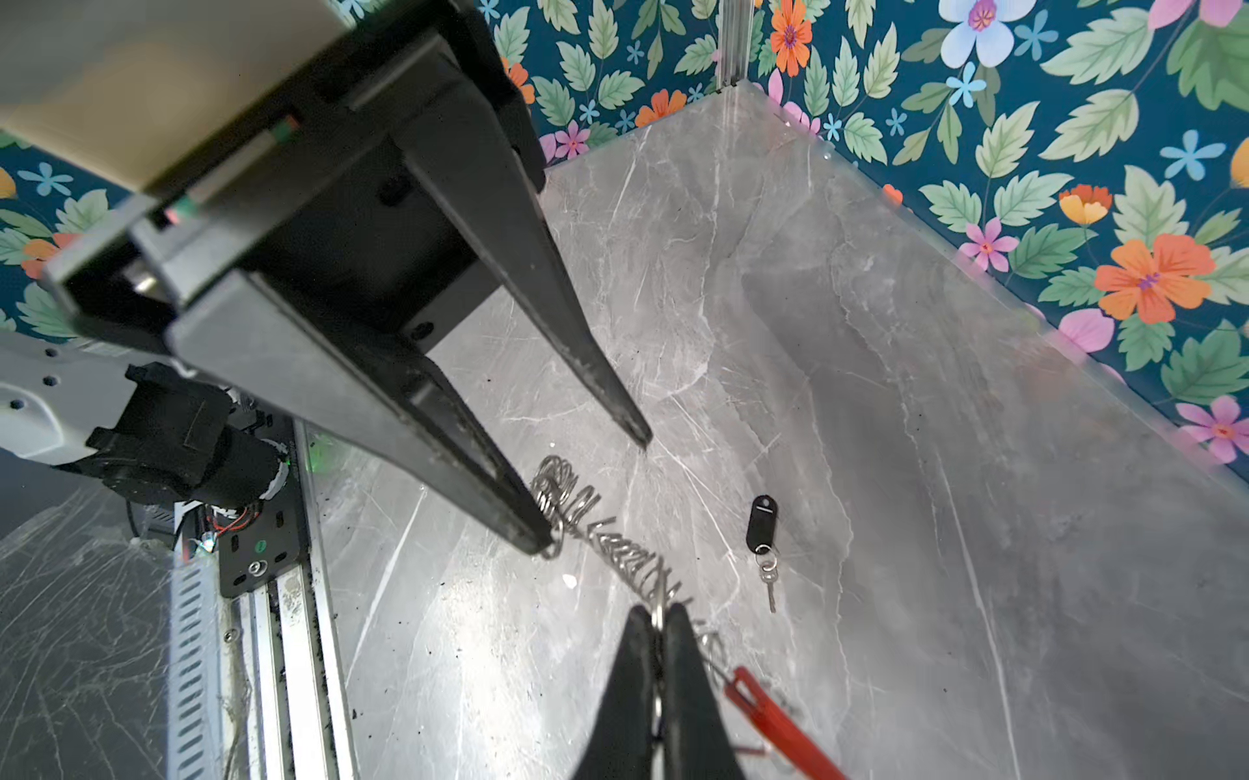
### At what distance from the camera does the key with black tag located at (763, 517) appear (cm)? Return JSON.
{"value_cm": 38.2}

